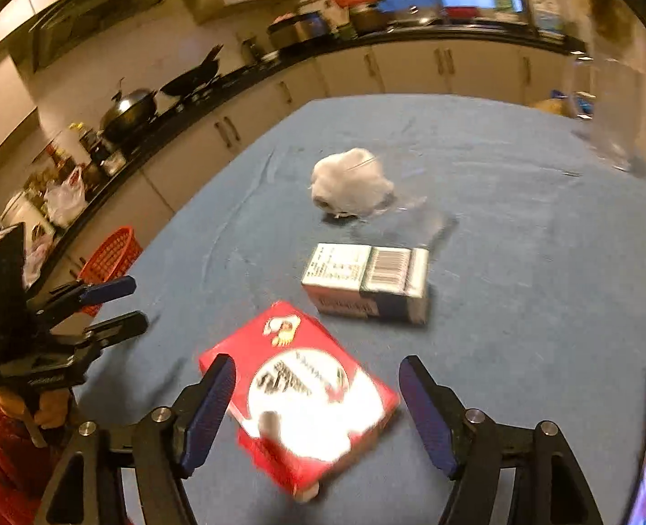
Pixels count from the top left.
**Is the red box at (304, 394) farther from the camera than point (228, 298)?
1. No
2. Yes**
1. No

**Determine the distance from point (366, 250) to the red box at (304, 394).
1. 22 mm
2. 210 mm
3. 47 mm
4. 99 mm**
4. 99 mm

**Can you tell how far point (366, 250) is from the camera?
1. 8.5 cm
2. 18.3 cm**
2. 18.3 cm

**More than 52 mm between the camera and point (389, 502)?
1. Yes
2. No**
1. Yes

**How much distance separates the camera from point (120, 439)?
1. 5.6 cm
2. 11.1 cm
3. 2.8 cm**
1. 5.6 cm

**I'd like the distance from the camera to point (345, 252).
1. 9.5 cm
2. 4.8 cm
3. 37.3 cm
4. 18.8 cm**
4. 18.8 cm

